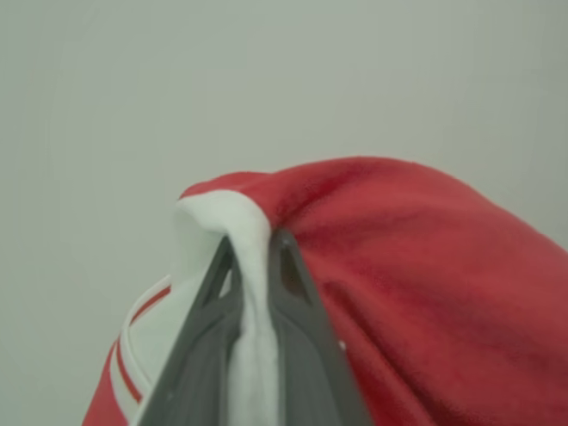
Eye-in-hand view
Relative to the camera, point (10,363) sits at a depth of 38.8 centimetres.
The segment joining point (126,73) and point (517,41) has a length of 45.9 centimetres.
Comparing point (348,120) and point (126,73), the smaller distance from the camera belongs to point (126,73).
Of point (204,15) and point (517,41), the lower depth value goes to point (204,15).
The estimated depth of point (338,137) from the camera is 47.2 centimetres.
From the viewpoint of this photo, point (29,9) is 38.2 centimetres away.
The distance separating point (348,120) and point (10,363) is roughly 44.0 centimetres.
